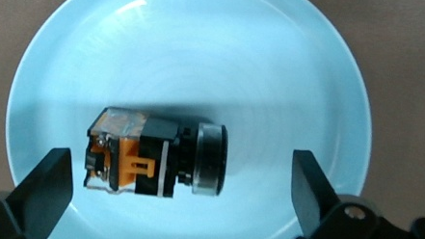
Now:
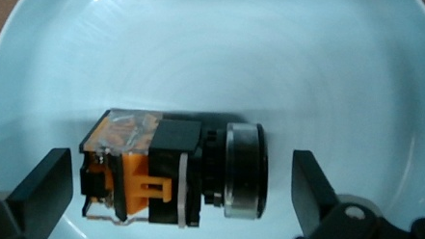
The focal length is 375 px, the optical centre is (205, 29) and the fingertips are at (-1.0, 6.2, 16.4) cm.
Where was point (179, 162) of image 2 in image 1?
[162, 147]
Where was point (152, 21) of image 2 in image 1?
[147, 40]
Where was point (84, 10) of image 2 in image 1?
[94, 28]
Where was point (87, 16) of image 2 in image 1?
[96, 33]
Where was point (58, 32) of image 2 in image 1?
[72, 44]
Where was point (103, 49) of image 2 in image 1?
[107, 59]
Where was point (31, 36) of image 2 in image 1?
[52, 45]
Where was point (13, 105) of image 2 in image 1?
[31, 98]
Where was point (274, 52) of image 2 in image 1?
[237, 70]
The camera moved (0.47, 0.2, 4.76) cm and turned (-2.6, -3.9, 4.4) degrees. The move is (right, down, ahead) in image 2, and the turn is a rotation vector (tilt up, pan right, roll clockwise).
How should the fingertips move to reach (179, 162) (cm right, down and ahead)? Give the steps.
Same point in image 1: (162, 147)
Lens distortion: small
Without the rotation = (162, 147) rotated by (2.6, 3.9, -4.4) degrees = (196, 130)
Disparity in y = 130 - 162 = -32 px
Pixels from centre = 130 - 29 = 101 px
Depth = (focal length * move down - pixels from centre * move ahead) / disparity = (375 * 0.2 - 101 * 4.76) / (-32) = (75 - 480.76) / (-32) = -405.76 / (-32) = 12.7 cm
Right of the camera = (x - centre x) * depth / focal length = (179 - 205) * 12.7 / 375 = -0.9 cm
Down from the camera = (y - centre y) * depth / focal length = (162 - 29) * 12.7 / 375 = 4.5 cm
Offset = (right, down, depth) - fingertips = (-0.9, 4.5, 12.7) - (-1.0, 6.2, 16.4) = (0.1, -1.7, -3.7) cm
If I closed now, would that point be between the fingertips? no
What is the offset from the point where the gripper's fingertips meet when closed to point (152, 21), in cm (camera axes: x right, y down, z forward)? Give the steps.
Same point in image 1: (147, 40)
Lens distortion: small
Without the rotation = (147, 40) rotated by (2.6, 3.9, -4.4) degrees = (173, 26)
Disparity in x = 173 - 152 = 21 px
Pixels from centre = 173 - 205 = -32 px
Depth = (focal length * move right - pixels from centre * move ahead) / disparity = (375 * 0.47 - (-32) * 4.76) / 21 = (176.25 - (-152.32)) / 21 = 328.57 / 21 = 15.6 cm
Right of the camera = (x - centre x) * depth / focal length = (152 - 205) * 15.6 / 375 = -2.2 cm
Down from the camera = (y - centre y) * depth / focal length = (21 - 29) * 15.6 / 375 = -0.3 cm
Offset = (right, down, depth) - fingertips = (-2.2, -0.3, 15.6) - (-1.0, 6.2, 16.4) = (-1.2, -6.5, -0.8) cm
If I closed now, would that point be between the fingertips? no
